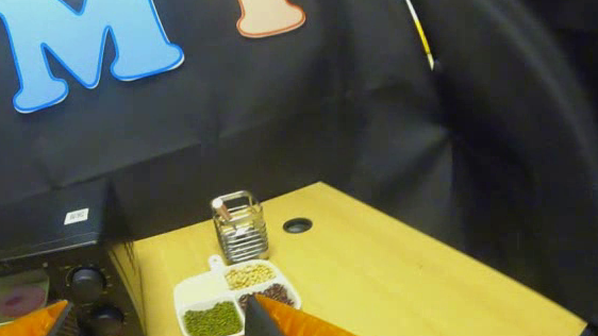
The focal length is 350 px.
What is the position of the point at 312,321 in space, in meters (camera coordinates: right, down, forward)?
(0.011, 0.069, 0.128)

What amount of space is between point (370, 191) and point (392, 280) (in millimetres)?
427

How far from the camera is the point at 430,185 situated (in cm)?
91.2

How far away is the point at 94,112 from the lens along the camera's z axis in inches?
20.53

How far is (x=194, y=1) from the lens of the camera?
56.6 cm

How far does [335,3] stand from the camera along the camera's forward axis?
71.9 cm

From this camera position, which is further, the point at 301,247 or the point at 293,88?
the point at 293,88

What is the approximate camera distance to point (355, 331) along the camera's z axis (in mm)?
362

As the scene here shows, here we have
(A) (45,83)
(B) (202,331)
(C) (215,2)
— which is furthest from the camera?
(C) (215,2)

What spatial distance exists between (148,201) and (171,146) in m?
0.133

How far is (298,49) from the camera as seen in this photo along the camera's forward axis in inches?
27.24

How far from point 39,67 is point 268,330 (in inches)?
23.91

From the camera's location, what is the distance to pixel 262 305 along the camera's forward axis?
0.141 m

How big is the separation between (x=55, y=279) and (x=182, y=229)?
38.6cm

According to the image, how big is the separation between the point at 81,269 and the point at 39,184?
0.356m

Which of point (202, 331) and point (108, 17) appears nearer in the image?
point (202, 331)

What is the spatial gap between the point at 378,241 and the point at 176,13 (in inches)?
22.78

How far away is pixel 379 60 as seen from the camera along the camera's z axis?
2.566ft

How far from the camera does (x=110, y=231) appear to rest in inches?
13.49

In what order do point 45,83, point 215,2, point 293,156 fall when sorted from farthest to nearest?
point 293,156 → point 215,2 → point 45,83

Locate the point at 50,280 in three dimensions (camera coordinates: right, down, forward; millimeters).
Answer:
(-246, 141, 269)

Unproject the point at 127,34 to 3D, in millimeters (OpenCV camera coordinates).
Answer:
(-287, -279, 513)

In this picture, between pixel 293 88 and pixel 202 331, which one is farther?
pixel 293 88
